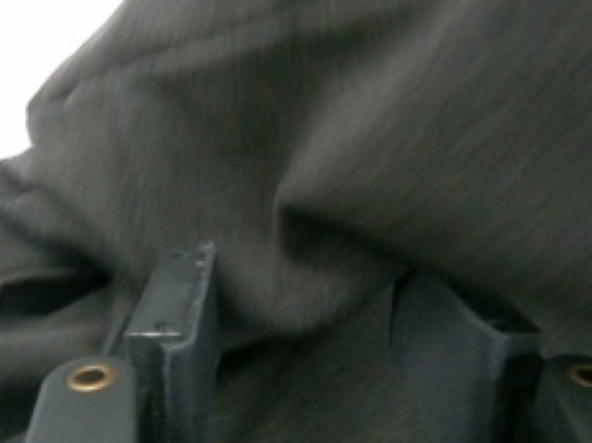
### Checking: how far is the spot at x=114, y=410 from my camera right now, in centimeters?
5.8 centimeters

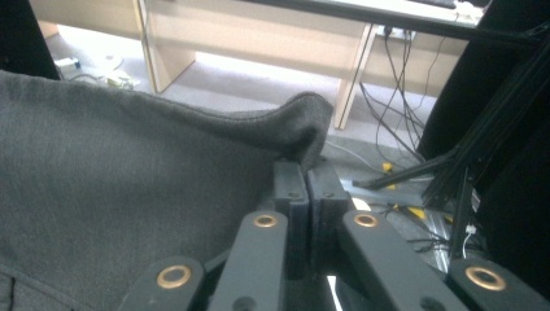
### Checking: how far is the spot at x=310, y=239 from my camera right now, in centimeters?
8.6 centimeters

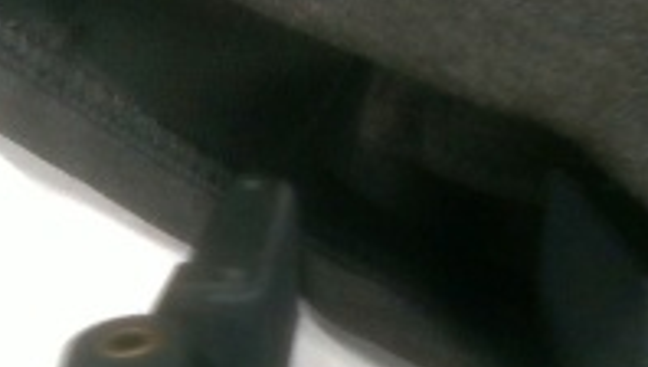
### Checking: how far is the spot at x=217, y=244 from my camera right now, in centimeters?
7.9 centimeters

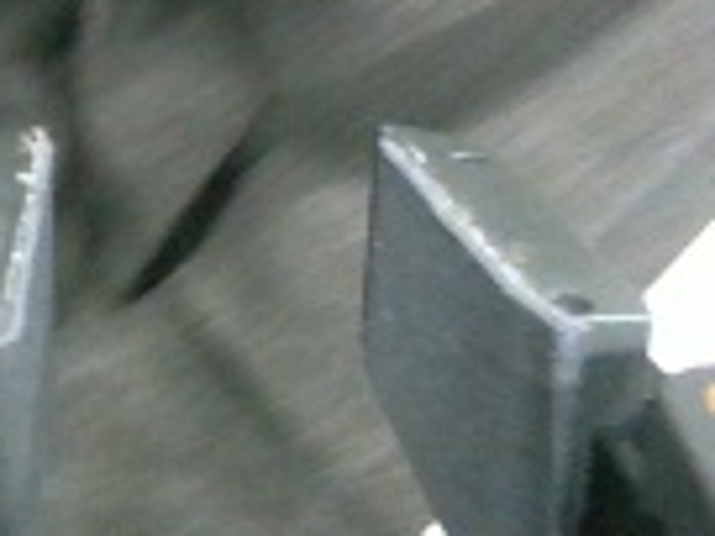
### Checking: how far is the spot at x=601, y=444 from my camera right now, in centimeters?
7.7 centimeters

